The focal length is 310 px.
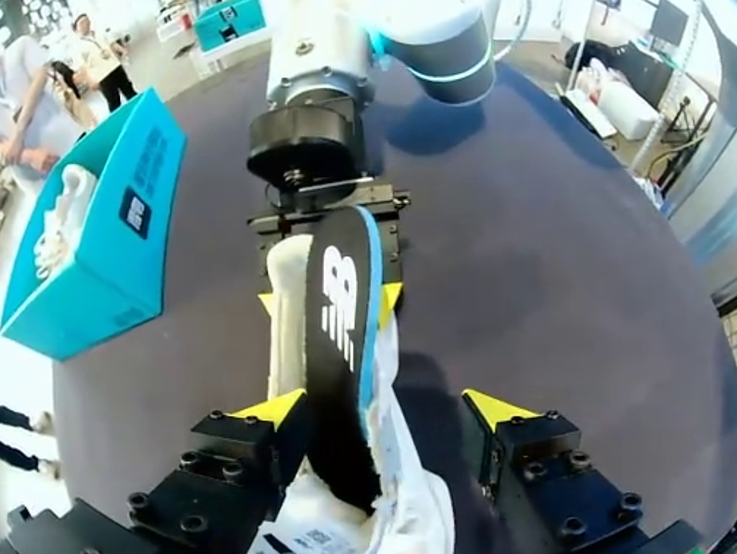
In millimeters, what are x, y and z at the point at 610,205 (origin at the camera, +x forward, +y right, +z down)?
(292, 299, -89)

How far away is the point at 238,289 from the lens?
310mm

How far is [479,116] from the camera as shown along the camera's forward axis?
384mm

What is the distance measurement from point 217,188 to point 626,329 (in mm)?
528

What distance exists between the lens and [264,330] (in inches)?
11.23

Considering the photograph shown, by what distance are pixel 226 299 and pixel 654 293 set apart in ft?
1.557

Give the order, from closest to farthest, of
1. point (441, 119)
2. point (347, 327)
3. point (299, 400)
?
point (299, 400), point (347, 327), point (441, 119)

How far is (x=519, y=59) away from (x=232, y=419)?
281.0 centimetres

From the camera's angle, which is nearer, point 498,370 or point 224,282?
point 498,370

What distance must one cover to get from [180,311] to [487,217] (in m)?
0.356

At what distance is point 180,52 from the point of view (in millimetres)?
3502

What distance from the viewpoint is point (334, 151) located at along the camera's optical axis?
0.176m

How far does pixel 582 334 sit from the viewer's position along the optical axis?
23.7cm

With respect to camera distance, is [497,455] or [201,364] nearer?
[497,455]

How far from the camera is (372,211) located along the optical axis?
21.9cm

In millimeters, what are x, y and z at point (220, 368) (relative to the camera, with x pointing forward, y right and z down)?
(273, -148, 90)

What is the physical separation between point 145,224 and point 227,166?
0.499 ft

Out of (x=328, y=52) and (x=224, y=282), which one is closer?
(x=328, y=52)

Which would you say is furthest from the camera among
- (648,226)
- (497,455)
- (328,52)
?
(648,226)

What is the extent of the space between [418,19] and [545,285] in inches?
10.69

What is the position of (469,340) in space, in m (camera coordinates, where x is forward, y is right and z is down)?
(0.254, 0.087, 0.055)

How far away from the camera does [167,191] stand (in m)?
0.385

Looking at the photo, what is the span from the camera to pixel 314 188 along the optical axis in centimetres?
22.2
